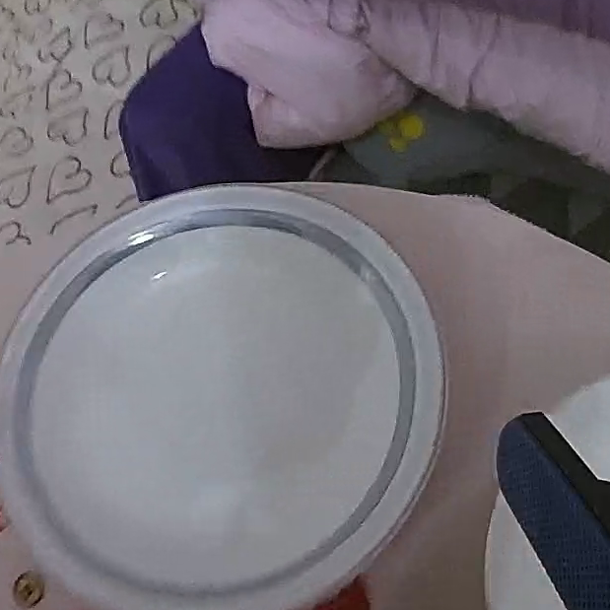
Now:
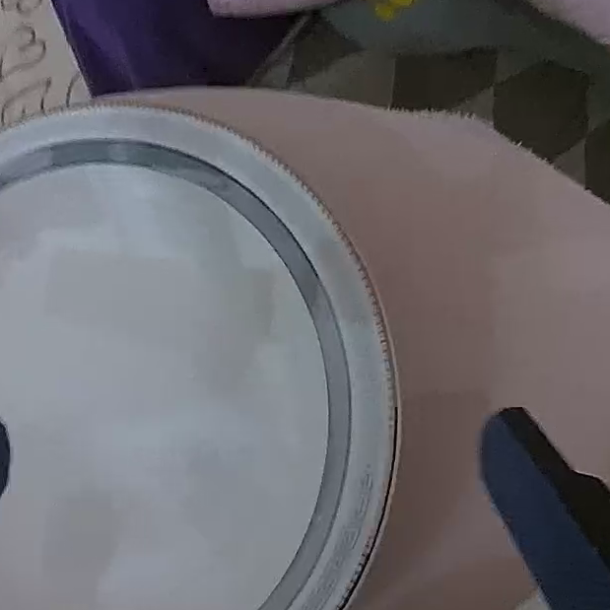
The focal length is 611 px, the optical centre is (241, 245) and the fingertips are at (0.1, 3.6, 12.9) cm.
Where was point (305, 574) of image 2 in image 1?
[377, 498]
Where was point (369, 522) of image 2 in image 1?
[422, 465]
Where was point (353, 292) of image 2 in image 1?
[414, 297]
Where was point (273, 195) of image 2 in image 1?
[348, 233]
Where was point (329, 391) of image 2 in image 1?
[399, 367]
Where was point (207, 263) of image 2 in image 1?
[296, 290]
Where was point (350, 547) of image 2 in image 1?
[410, 480]
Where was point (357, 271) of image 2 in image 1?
[415, 283]
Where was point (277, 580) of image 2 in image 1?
[355, 506]
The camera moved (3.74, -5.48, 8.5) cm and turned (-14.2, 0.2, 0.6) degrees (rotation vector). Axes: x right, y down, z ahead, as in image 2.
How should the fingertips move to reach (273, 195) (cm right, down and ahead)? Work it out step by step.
Match in image 1: (348, 233)
Lens distortion: small
With the camera's turn undone = (348, 233) rotated by (14.2, -0.2, -0.6) degrees = (349, 76)
Shift in y = 76 - 195 = -119 px
Pixels from centre = 76 - 245 = -169 px
Depth = (focal length · move down - pixels from centre · move ahead) / shift = (611 · (-5.48) - (-169) · 8.5) / (-119) = (-3348.28 - (-1436.5)) / (-119) = -1911.78 / (-119) = 16.1 cm
Right of the camera = (x - centre x) · depth / focal length = (273 - 241) · 16.1 / 611 = 0.8 cm
Down from the camera = (y - centre y) · depth / focal length = (195 - 245) · 16.1 / 611 = -1.3 cm
Offset = (right, down, depth) - fingertips = (0.8, -1.3, 16.1) - (0.1, 3.6, 12.9) = (0.7, -4.9, 3.2) cm
Between the fingers? no
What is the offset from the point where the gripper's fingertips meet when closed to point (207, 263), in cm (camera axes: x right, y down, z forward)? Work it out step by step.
Match in image 1: (296, 290)
Lens distortion: small
With the camera's turn undone = (296, 290) rotated by (14.2, -0.2, -0.6) degrees = (294, 137)
Shift in y = 137 - 263 = -126 px
Pixels from centre = 137 - 245 = -108 px
Depth = (focal length · move down - pixels from centre · move ahead) / shift = (611 · (-5.48) - (-108) · 8.5) / (-126) = (-3348.28 - (-918)) / (-126) = -2430.28 / (-126) = 19.3 cm
Right of the camera = (x - centre x) · depth / focal length = (207 - 241) · 19.3 / 611 = -1.1 cm
Down from the camera = (y - centre y) · depth / focal length = (263 - 245) · 19.3 / 611 = 0.6 cm
Offset = (right, down, depth) - fingertips = (-1.1, 0.6, 19.3) - (0.1, 3.6, 12.9) = (-1.2, -3.0, 6.4) cm
Between the fingers? no
